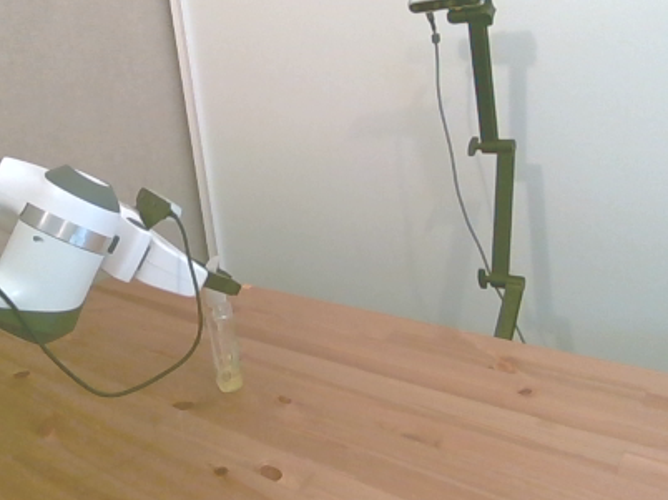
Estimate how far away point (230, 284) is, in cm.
88.5
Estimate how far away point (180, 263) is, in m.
0.75
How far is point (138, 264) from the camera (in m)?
0.74
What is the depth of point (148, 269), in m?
0.75
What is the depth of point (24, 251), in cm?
65.1
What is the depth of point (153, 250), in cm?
74.8
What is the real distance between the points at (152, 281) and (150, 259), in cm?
2.4
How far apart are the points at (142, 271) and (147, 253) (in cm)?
2.1
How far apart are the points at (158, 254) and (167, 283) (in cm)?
3.4
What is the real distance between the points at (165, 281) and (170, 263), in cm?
2.2
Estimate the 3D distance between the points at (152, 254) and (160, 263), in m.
0.01
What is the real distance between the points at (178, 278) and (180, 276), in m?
0.003
